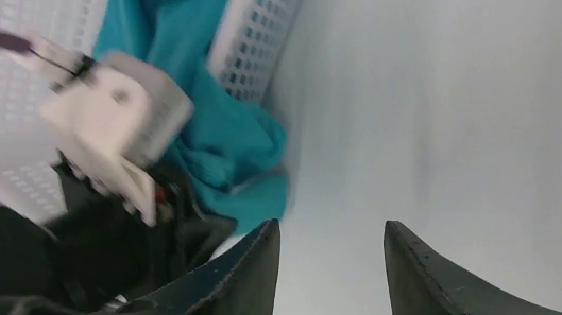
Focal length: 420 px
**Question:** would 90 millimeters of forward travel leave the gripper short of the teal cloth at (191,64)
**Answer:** yes

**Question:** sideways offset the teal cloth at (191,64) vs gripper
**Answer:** Probably 8.9 centimeters left.

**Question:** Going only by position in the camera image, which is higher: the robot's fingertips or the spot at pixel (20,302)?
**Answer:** In the camera image, the robot's fingertips appear higher than the spot at pixel (20,302).

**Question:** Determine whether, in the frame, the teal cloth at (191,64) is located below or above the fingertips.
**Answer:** The teal cloth at (191,64) appears above the fingertips in the frame.

